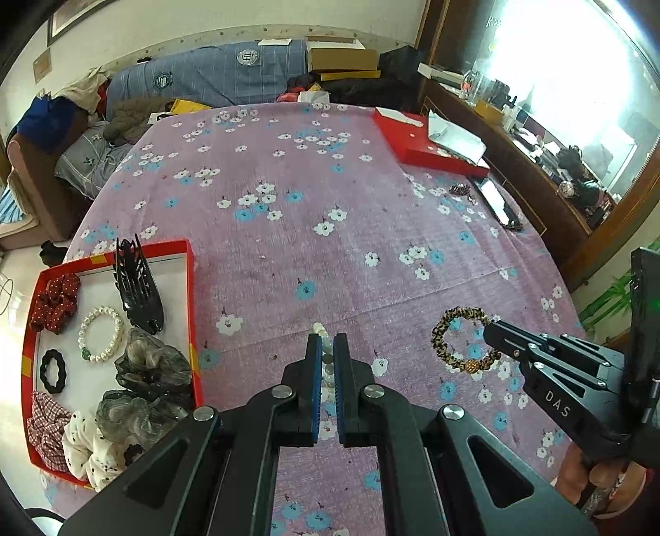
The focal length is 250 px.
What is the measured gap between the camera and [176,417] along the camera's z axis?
0.478 feet

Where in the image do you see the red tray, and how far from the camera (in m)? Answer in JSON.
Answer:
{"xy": [191, 297], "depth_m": 0.236}

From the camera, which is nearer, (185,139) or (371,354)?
(371,354)

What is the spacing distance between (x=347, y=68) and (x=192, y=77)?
939 millimetres

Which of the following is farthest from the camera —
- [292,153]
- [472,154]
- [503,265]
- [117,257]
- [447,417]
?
[472,154]

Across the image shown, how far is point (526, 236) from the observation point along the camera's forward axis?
1.306 feet

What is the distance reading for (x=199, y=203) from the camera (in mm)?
325

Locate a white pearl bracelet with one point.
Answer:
(325, 363)

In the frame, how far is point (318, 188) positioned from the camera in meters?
0.371

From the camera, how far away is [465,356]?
0.253 meters

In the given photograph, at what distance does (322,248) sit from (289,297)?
0.078 metres

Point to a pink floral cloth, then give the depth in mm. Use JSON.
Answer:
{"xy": [309, 198], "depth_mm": 357}

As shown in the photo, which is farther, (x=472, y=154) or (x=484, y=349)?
(x=472, y=154)

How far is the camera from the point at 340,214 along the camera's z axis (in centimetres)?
34.6

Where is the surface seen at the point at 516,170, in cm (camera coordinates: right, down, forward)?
(55.3, -31.0, 54.9)

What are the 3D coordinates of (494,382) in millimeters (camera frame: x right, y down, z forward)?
(200, 129, 237)

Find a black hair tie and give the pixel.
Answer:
[54, 369]

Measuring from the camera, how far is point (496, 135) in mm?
580

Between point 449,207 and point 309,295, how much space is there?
302mm

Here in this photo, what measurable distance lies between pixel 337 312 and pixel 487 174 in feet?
1.748

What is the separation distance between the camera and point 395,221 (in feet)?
1.163

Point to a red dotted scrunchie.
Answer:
(56, 300)
